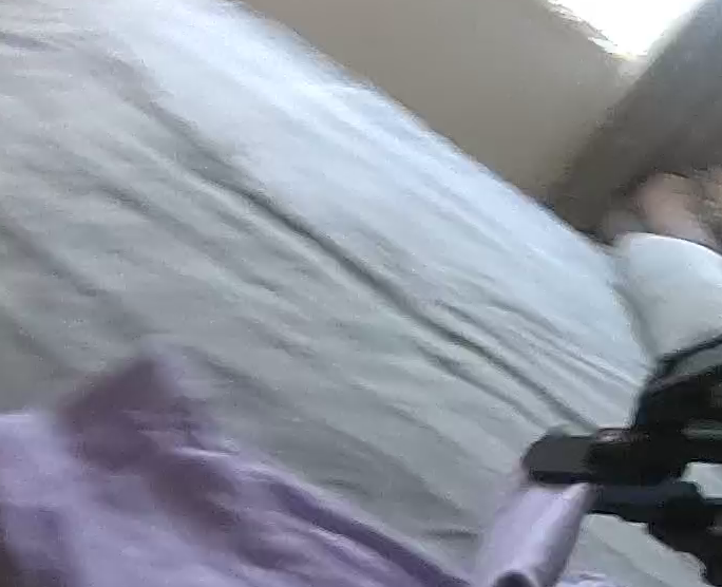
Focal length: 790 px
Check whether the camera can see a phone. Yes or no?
No.
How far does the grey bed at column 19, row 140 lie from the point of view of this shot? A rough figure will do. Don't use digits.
Three hundred ninety-six millimetres.
